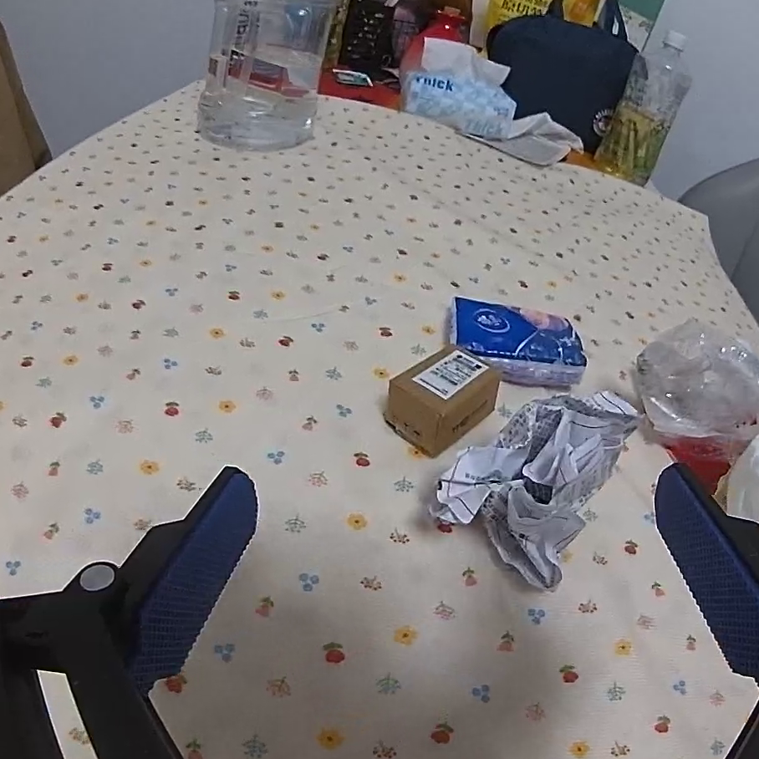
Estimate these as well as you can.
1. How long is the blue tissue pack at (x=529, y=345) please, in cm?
8 cm
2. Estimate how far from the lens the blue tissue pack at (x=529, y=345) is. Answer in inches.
11 in
